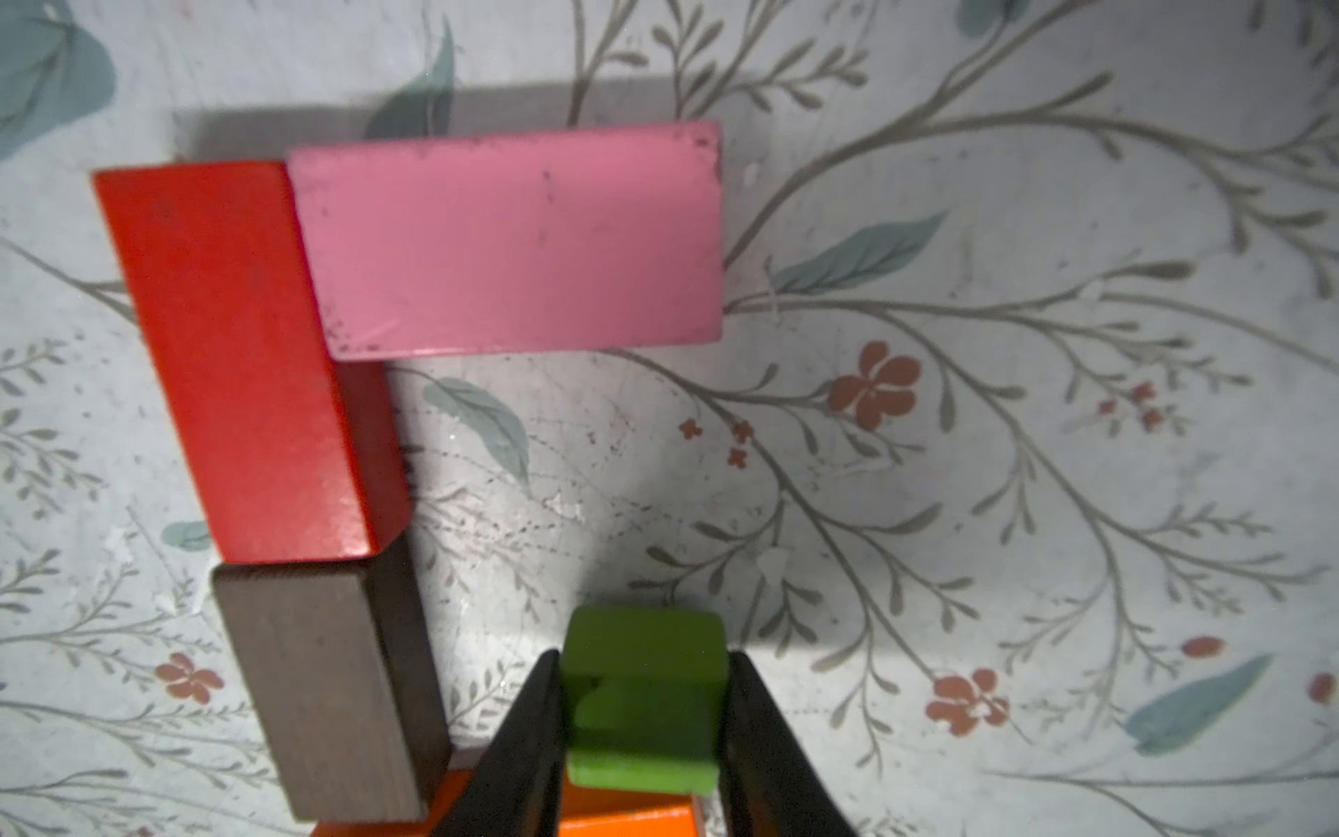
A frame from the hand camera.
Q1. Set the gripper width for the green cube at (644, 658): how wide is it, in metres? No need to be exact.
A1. 0.03 metres

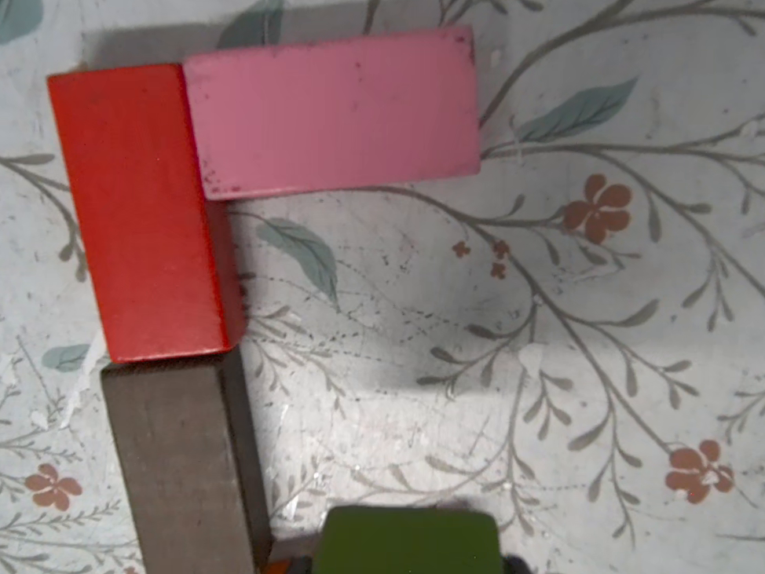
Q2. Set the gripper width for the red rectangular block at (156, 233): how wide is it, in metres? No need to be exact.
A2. 0.03 metres

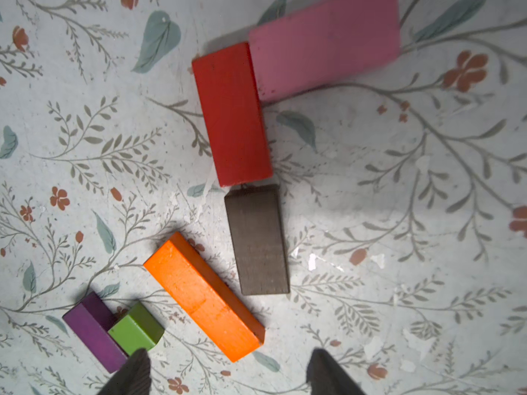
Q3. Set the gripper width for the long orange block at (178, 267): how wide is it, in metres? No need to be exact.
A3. 0.03 metres

